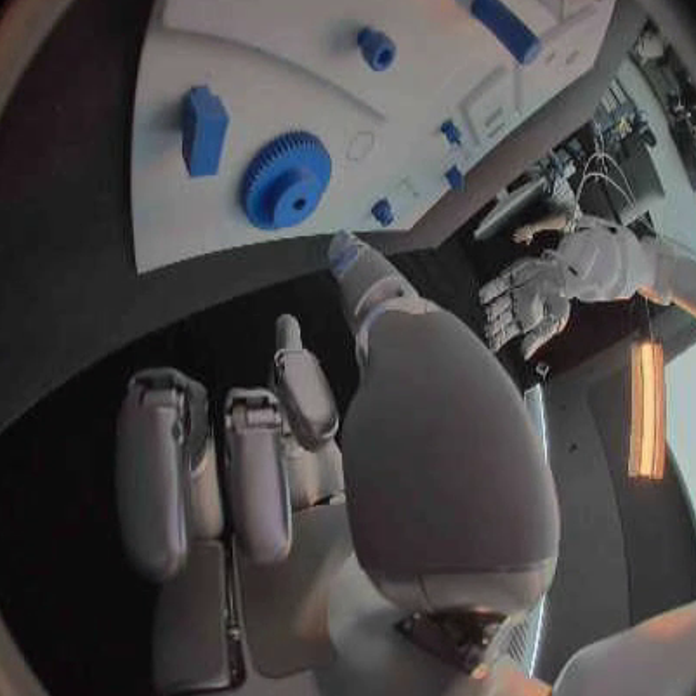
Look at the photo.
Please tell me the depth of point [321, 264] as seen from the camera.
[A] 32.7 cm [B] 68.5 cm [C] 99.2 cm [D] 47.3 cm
[A] 32.7 cm

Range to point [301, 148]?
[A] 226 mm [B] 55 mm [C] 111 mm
[C] 111 mm

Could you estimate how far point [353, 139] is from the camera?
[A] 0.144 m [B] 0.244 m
[A] 0.144 m

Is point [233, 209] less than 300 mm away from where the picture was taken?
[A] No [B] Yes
[B] Yes

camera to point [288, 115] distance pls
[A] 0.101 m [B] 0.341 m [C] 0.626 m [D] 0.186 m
[A] 0.101 m

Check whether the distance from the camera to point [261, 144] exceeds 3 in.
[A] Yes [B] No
[A] Yes

